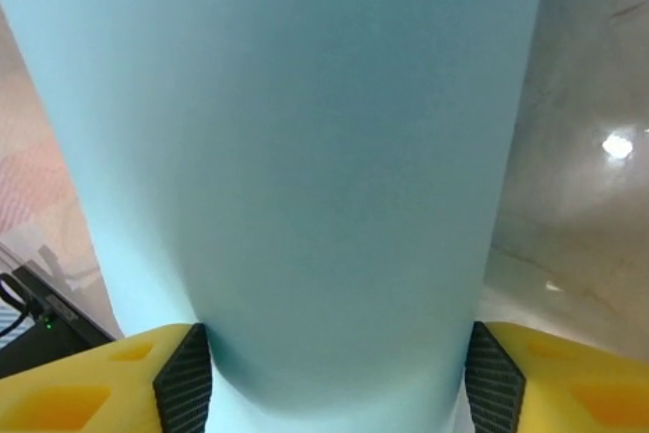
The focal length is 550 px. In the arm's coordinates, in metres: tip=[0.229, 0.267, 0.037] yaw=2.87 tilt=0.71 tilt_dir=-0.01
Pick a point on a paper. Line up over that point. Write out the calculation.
Paper: at (295, 85)
Going straight down, the gripper lands at: (337, 350)
Error right in the picture ≈ -0.005 m
Error up in the picture ≈ 0.051 m
Picture right, in the arm's axes = (cos(yaw), sin(yaw)) = (cos(2.87), sin(2.87)) = (-0.963, 0.268)
Picture up, in the arm's axes = (-sin(yaw), cos(yaw)) = (-0.268, -0.963)
Move = error right × picture right + error up × picture up = -0.005 × (-0.963, 0.268) + 0.051 × (-0.268, -0.963) = (-0.009, -0.050) m
Target = tip + move = (0.229, 0.267) + (-0.009, -0.050) = (0.220, 0.217) m
Distance to move = √((-0.009)² + (-0.050)²) = 0.051 m
Lined up already (within 0.02 m)? 0.051 ≥ 0.02, so no
